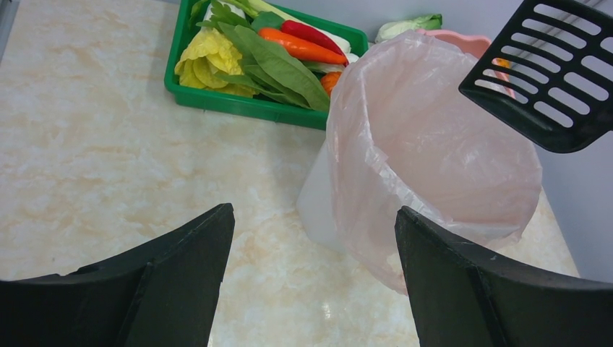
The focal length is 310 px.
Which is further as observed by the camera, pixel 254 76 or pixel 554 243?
pixel 554 243

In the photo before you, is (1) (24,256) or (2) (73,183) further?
(2) (73,183)

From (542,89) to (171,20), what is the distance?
60.8 centimetres

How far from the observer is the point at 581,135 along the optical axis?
25.5 centimetres

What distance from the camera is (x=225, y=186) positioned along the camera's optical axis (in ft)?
1.645

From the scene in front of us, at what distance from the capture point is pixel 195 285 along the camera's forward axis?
103mm

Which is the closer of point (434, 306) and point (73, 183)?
point (434, 306)

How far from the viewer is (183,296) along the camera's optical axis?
0.094 m

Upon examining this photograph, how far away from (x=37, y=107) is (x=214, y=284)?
50.6 cm

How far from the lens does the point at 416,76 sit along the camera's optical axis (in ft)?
1.211

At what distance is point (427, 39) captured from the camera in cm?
34.5

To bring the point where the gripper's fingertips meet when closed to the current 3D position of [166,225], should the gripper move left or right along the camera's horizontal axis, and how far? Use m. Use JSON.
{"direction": "left", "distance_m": 0.209}

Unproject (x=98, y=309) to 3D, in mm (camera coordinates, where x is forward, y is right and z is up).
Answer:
(57, -40, -25)

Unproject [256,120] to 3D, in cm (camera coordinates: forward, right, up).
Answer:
(56.9, -9.9, 9.7)

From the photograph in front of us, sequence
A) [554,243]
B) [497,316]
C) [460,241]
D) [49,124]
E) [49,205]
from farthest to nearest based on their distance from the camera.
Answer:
1. [554,243]
2. [49,124]
3. [49,205]
4. [460,241]
5. [497,316]

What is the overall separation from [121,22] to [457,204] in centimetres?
62.5

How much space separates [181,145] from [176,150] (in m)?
0.012

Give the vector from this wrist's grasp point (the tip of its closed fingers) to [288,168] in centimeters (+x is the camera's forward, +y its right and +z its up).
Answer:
(40.4, -4.2, 2.9)

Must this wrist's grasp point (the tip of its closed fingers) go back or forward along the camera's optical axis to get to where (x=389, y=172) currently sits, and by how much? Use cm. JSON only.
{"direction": "forward", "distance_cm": 11.0}

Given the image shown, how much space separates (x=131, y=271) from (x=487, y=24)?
96.3 centimetres

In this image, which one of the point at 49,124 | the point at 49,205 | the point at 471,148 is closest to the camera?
the point at 471,148

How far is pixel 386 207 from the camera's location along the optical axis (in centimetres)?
27.3

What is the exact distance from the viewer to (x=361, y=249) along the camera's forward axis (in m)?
0.335

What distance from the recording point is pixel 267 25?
547 millimetres

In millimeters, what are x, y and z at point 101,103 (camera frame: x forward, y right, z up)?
(483, -329, 109)

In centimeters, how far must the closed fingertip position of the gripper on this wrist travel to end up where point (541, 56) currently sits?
24.3

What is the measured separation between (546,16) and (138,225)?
504 mm
